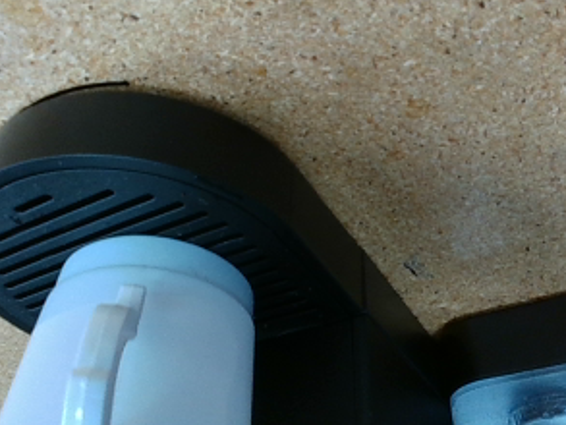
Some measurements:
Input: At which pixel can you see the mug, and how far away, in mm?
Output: column 134, row 356, 150 mm
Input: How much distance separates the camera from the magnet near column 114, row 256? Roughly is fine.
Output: I can't tell, because I don't see any magnet.
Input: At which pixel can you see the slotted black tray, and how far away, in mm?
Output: column 143, row 201, 162 mm
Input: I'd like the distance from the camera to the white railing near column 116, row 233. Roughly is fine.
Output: No white railing in view, so I can't say.
